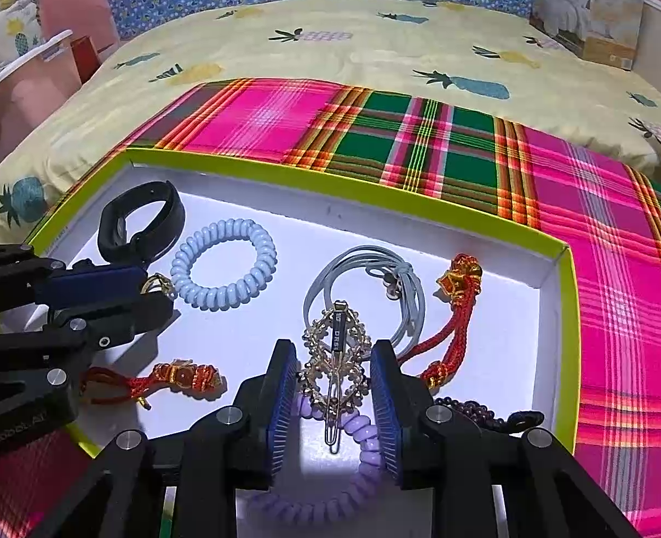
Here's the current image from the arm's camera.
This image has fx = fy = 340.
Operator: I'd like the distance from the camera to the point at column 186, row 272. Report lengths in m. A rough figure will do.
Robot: That's 0.16 metres.
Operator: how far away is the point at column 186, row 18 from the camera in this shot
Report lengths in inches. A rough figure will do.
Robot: 36 inches, roughly.
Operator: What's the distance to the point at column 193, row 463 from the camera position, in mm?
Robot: The depth is 61 millimetres.
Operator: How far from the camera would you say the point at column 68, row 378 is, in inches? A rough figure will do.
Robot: I'd say 3 inches.
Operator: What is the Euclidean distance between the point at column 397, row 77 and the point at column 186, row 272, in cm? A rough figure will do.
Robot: I get 49 centimetres.
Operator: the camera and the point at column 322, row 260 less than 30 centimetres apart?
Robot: Yes.
